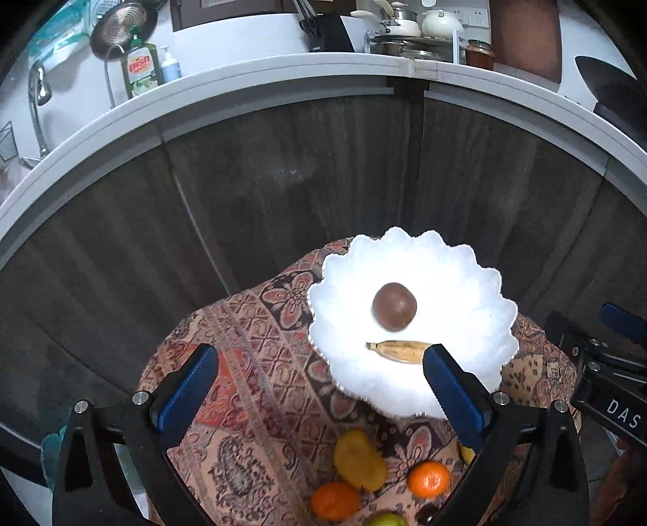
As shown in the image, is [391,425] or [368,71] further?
[368,71]

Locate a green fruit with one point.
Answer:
(386,520)

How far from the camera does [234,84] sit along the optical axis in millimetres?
226

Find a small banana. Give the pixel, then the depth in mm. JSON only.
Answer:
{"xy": [398, 350], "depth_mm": 283}

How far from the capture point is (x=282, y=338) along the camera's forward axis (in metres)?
0.34

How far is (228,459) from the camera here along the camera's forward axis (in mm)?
224

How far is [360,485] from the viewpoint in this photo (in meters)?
0.18

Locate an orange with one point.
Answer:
(335,501)

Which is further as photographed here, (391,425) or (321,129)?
(321,129)

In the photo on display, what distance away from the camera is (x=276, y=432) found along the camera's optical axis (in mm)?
252

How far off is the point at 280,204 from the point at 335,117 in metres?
0.17

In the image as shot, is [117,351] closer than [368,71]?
No

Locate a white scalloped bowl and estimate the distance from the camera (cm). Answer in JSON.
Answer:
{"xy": [464, 283], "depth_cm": 33.9}

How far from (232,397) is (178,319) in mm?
227

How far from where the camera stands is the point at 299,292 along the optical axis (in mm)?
395

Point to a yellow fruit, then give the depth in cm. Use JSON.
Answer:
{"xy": [359, 460], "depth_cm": 20.0}

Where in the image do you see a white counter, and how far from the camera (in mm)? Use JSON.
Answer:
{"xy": [263, 75], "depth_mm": 235}

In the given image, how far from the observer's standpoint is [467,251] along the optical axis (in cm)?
34.0

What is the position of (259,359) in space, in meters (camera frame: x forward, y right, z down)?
(0.322, -0.084, 0.116)

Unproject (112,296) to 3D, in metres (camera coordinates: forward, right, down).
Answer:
(0.312, -0.353, 0.037)

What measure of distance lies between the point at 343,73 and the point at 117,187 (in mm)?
359

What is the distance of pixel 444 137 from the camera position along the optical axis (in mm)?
367

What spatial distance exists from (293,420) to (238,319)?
0.18m
